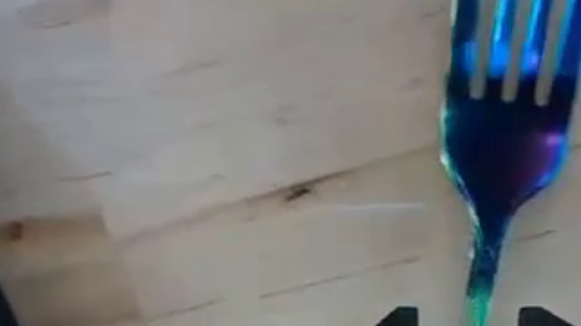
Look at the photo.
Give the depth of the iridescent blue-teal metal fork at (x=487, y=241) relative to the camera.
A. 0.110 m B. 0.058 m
A
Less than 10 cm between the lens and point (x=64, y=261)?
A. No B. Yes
A
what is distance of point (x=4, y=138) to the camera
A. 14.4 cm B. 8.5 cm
A
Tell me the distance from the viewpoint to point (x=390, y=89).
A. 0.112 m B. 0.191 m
A
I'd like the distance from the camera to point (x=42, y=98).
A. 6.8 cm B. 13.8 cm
B
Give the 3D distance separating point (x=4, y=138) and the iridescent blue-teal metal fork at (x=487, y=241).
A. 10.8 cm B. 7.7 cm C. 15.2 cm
A
